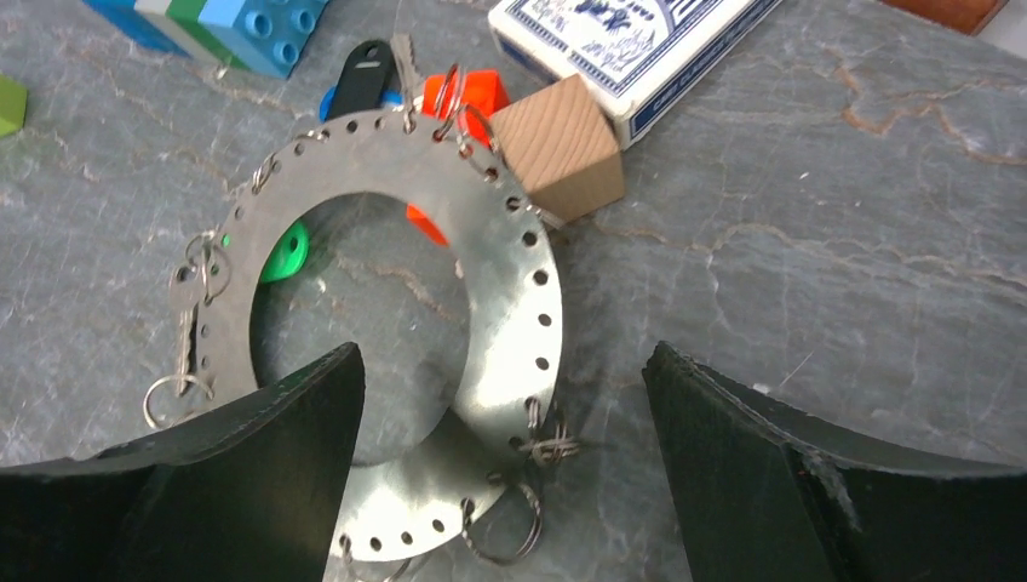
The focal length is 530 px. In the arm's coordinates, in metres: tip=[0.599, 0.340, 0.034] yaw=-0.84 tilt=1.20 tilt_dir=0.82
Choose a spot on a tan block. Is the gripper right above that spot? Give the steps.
Tan block: at (557, 142)
Spot straight below the gripper: (505, 351)
Error right in the picture: about 0.018 m
Error up in the picture: about 0.056 m
Picture right, in the arm's axes = (cos(yaw), sin(yaw)) = (cos(-0.84), sin(-0.84)) = (0.667, -0.745)
Picture up, in the arm's axes = (-sin(yaw), cos(yaw)) = (0.745, 0.667)
Move = error right * picture right + error up * picture up = 0.018 * (0.667, -0.745) + 0.056 * (0.745, 0.667) = (0.054, 0.024) m
Goal = tip + move = (0.599, 0.340) + (0.054, 0.024) = (0.653, 0.364) m
Distance to move = sqrt(0.054^2 + 0.024^2) = 0.059 m
Lined up (within 0.02 m)? 0.059 >= 0.02, so no
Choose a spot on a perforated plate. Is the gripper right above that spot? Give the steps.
Perforated plate: at (401, 514)
Spot straight below the gripper: (505, 351)
Error right in the picture: about -0.034 m
Error up in the picture: about -0.045 m
Picture right, in the arm's axes = (cos(yaw), sin(yaw)) = (cos(-0.84), sin(-0.84)) = (0.667, -0.745)
Picture up, in the arm's axes = (-sin(yaw), cos(yaw)) = (0.745, 0.667)
Move = error right * picture right + error up * picture up = -0.034 * (0.667, -0.745) + (-0.045) * (0.745, 0.667) = (-0.056, -0.005) m
Goal = tip + move = (0.599, 0.340) + (-0.056, -0.005) = (0.543, 0.335) m
Distance to move = sqrt((-0.056)^2 + (-0.005)^2) = 0.056 m
Lined up (within 0.02 m)? 0.056 >= 0.02, so no
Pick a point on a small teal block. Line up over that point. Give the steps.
Small teal block: at (262, 29)
Spot straight below the gripper: (505, 351)
Error right in the picture: about -0.098 m
Error up in the picture: about 0.131 m
Picture right, in the arm's axes = (cos(yaw), sin(yaw)) = (cos(-0.84), sin(-0.84)) = (0.667, -0.745)
Picture up, in the arm's axes = (-sin(yaw), cos(yaw)) = (0.745, 0.667)
Move = error right * picture right + error up * picture up = -0.098 * (0.667, -0.745) + 0.131 * (0.745, 0.667) = (0.032, 0.160) m
Goal = tip + move = (0.599, 0.340) + (0.032, 0.160) = (0.631, 0.500) m
Distance to move = sqrt(0.032^2 + 0.160^2) = 0.163 m
Lined up before moving (within 0.02 m)? 0.163 >= 0.02, so no
